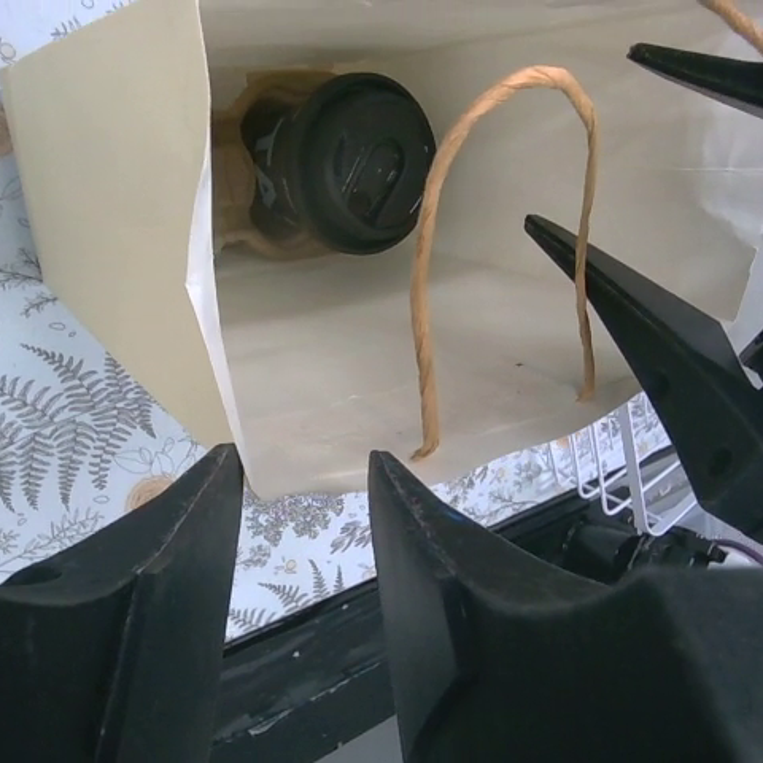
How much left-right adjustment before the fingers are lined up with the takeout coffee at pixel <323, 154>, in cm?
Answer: Right: 0.7cm.
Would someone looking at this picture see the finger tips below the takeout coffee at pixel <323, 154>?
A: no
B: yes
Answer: B
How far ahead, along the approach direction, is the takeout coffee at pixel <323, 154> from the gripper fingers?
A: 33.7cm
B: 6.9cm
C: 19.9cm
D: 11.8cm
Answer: C
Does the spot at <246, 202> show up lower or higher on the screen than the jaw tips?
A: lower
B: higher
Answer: B
